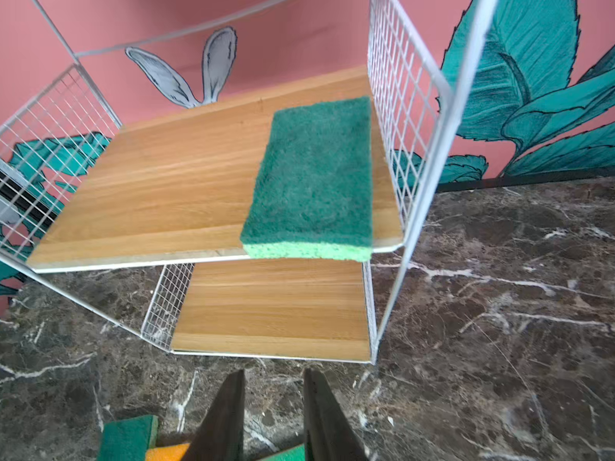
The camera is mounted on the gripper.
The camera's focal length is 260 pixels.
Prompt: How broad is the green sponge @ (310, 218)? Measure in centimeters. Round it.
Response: 7cm

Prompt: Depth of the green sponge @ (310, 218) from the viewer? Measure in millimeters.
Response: 133mm

